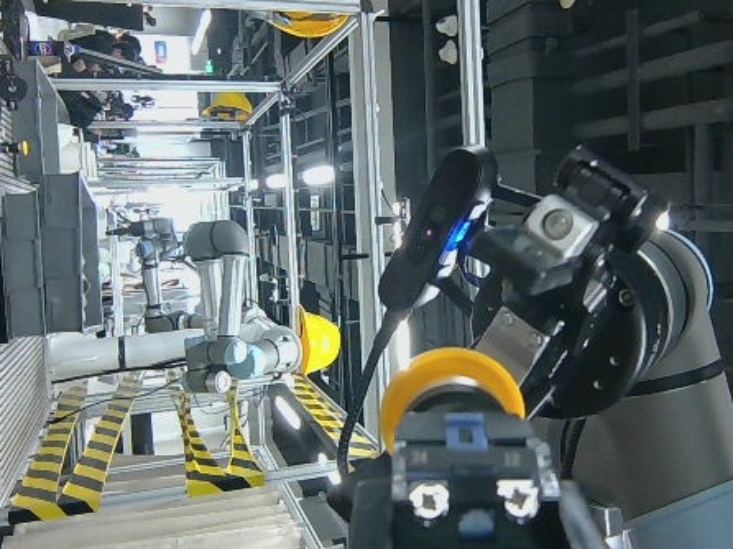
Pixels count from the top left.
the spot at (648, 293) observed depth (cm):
31.2
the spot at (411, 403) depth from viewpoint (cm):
17.4
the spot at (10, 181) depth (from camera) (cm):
201.4
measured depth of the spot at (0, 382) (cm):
188.2
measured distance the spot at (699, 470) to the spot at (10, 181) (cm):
198.0
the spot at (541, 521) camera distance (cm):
12.4
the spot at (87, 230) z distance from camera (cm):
191.6
